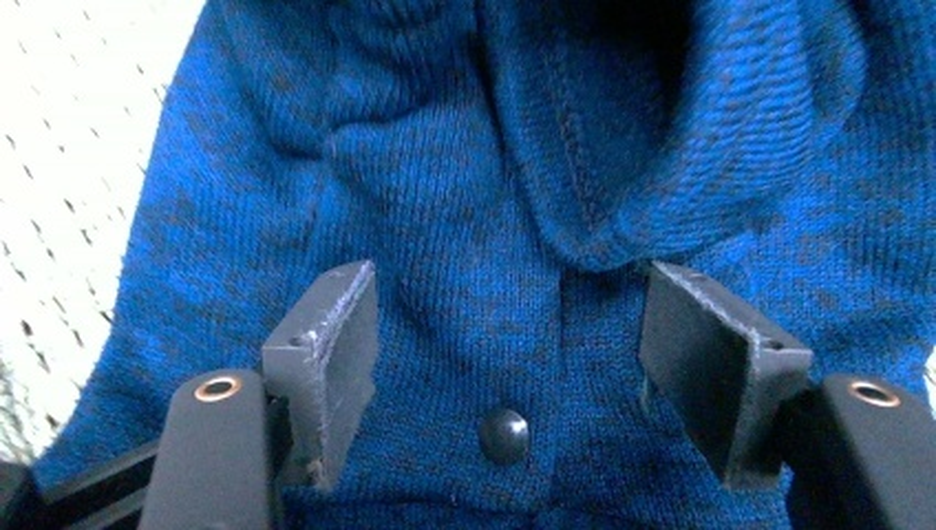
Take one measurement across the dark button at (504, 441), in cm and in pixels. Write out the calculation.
Actual span ~ 1.3 cm
Endpoints: (504, 409), (504, 464)
Span in pixels = 464 - 409 = 55 px
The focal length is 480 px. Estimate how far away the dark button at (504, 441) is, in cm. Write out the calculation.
Depth = focal length * actual span / span in pixels = 480 * 1.3 / 55 = 11.3 cm
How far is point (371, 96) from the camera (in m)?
0.121
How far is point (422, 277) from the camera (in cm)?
12.2
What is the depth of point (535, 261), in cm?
12.5
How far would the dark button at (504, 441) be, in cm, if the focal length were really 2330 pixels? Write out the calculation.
Depth = focal length * actual span / span in pixels = 2330 * 1.3 / 55 = 55.1 cm
